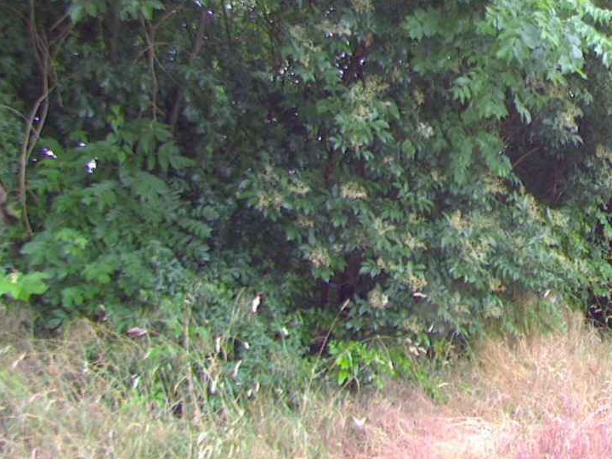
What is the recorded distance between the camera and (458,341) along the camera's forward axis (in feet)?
19.1

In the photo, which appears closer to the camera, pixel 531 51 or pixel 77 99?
pixel 531 51

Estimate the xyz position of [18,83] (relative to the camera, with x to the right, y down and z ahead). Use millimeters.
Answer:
(-1577, -793, 5116)

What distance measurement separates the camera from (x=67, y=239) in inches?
174

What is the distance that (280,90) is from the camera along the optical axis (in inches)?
202

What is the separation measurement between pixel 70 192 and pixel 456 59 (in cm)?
206

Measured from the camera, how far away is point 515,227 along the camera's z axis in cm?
495

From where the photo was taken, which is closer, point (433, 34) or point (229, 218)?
point (433, 34)

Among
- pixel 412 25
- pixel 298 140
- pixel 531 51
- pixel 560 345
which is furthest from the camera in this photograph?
pixel 560 345

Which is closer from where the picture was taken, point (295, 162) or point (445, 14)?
point (445, 14)

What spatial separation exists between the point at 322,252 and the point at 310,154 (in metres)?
0.53

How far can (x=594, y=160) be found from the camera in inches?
233

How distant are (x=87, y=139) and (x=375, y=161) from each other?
1.53m

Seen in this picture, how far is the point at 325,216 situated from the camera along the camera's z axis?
15.9 ft

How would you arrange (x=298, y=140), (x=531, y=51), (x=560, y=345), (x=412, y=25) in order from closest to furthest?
(x=531, y=51) → (x=412, y=25) → (x=298, y=140) → (x=560, y=345)

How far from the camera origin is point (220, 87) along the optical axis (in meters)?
4.63

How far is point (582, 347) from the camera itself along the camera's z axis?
21.9ft

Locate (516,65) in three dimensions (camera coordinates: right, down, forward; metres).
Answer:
(0.97, -0.73, 3.78)

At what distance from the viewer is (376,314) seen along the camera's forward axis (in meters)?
4.96

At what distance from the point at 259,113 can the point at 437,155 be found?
109cm

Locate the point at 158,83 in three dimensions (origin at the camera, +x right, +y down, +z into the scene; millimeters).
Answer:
(-759, -749, 4708)

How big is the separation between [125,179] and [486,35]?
6.54 ft

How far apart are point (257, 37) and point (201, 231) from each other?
110 centimetres
